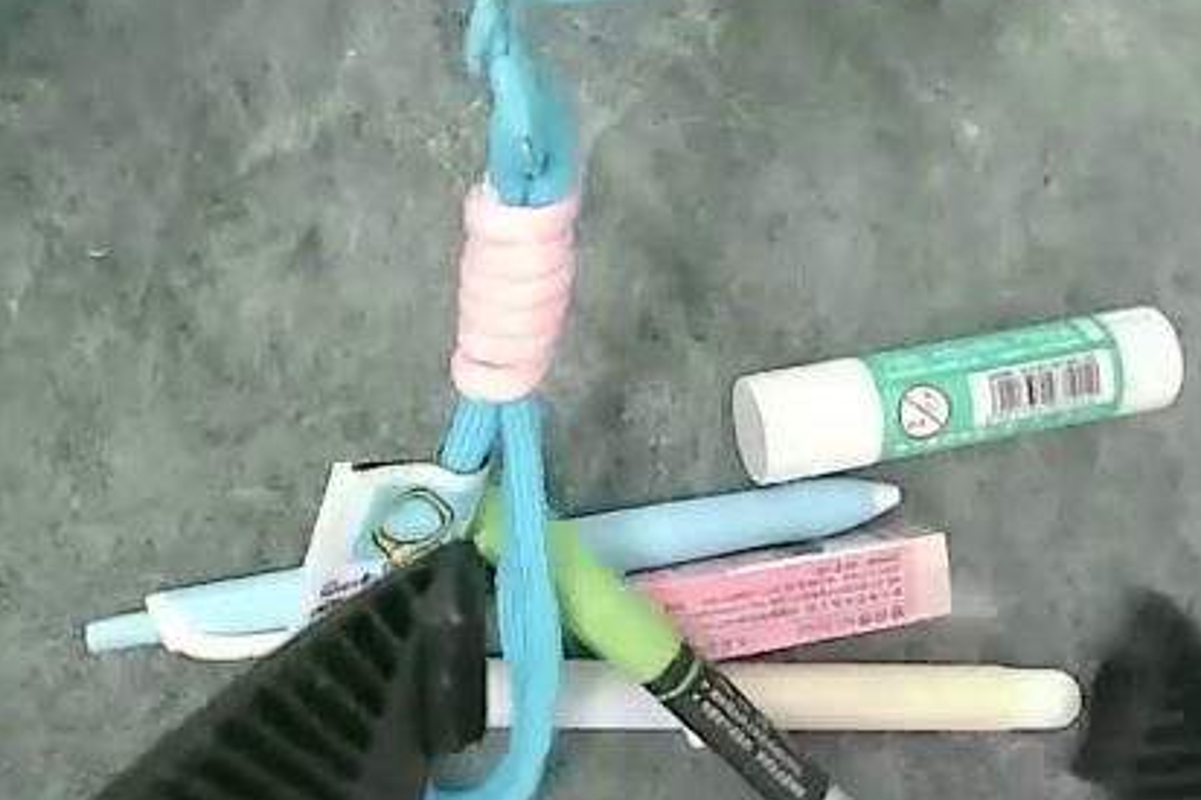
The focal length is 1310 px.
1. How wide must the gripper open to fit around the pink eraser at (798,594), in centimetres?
Approx. 1.7 centimetres
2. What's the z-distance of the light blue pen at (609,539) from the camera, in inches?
Approx. 9.2 inches
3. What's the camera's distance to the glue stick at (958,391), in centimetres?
Approx. 23.6 centimetres
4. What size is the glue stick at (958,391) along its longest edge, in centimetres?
Approx. 8.7 centimetres
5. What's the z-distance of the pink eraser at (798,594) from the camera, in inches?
Approx. 9.2 inches
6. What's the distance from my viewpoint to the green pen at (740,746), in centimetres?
Approx. 23.5 centimetres
